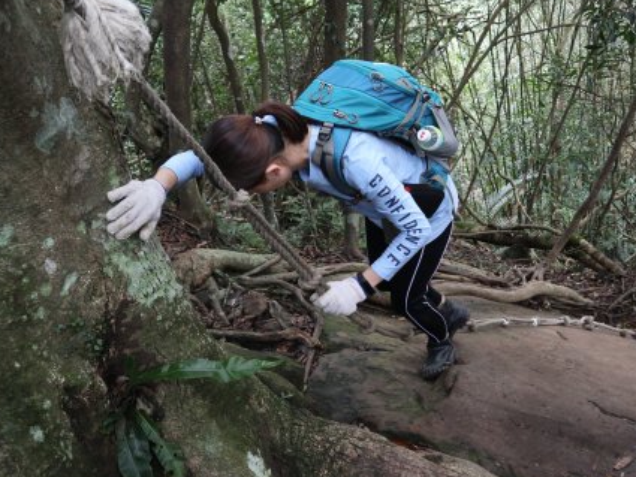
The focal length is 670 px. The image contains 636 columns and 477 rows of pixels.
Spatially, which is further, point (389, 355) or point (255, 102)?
point (255, 102)

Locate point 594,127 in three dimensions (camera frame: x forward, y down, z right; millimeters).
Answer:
(7772, -1327, 3312)

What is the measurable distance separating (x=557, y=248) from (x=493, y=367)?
263 cm

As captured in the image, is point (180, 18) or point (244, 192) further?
point (180, 18)

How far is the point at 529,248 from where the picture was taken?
6798 millimetres

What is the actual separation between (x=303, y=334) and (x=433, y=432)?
95 cm

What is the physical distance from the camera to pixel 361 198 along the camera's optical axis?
8.46 feet

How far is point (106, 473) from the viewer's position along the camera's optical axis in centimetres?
191

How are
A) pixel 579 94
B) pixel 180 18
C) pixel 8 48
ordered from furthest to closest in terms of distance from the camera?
pixel 579 94
pixel 180 18
pixel 8 48

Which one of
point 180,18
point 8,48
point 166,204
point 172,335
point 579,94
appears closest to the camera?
point 8,48

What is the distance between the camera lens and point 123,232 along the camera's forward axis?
1995 mm

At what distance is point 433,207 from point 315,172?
2.08ft

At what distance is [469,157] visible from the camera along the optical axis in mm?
10945

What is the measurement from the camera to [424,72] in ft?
26.8

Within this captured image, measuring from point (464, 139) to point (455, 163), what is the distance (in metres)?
0.43

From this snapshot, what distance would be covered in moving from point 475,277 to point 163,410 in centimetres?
332

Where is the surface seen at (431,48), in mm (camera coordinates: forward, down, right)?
(6797, -1954, 1170)

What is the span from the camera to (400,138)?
2.65 m

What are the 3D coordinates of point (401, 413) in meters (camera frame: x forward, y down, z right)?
(3.07, 0.81, 0.39)

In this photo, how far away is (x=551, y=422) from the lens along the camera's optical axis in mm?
2943

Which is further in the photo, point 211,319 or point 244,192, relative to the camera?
point 211,319

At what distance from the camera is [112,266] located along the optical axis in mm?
1986

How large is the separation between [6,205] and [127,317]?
0.46 meters
